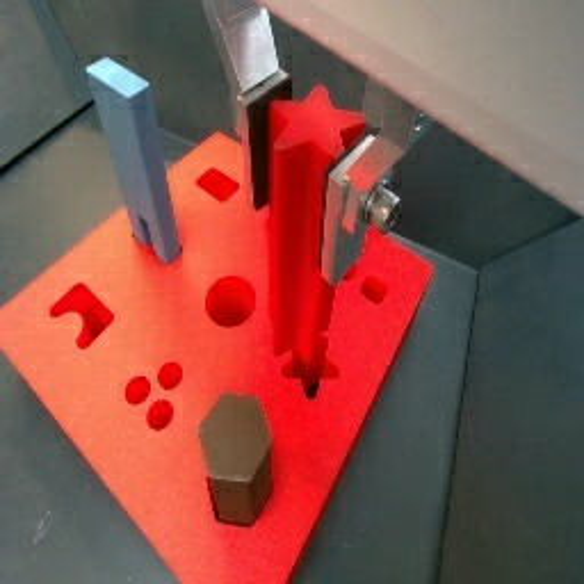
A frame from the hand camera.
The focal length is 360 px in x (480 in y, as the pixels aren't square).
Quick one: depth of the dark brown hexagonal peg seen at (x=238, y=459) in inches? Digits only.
5.9
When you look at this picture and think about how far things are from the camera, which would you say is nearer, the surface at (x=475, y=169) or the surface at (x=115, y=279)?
surface at (x=115, y=279)
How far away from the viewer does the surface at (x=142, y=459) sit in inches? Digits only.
7.8
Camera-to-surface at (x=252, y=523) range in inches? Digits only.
7.1
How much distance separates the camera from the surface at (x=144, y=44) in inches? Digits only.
16.0
